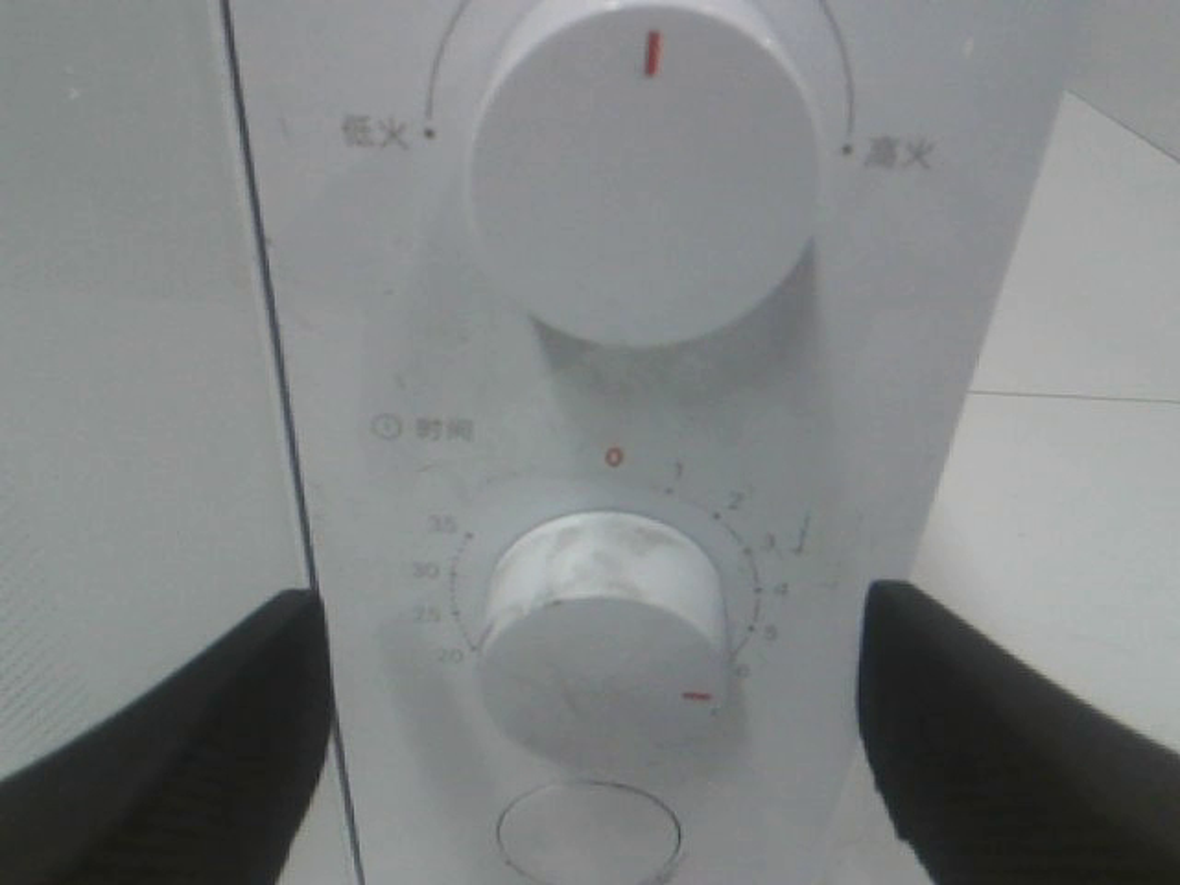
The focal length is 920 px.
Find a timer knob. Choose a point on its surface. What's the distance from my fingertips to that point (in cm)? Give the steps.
Where the fingertips would meet: pixel (592, 648), depth: about 12.0 cm
Timer knob: pixel (603, 649), depth: about 12.6 cm
Forward = object depth - fingertip depth = 12.6 - 12.0 = 0.6 cm
Right of the fingertips: about 0.2 cm
Down from the fingertips: about 0.2 cm
Straight-line distance = sqrt(forward^2 + right^2 + down^2) = sqrt(0.6^2 + 0.2^2 + 0.2^2) = 0.7 cm
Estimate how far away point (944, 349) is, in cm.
11.9
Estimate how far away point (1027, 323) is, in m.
0.461
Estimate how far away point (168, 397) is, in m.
0.125
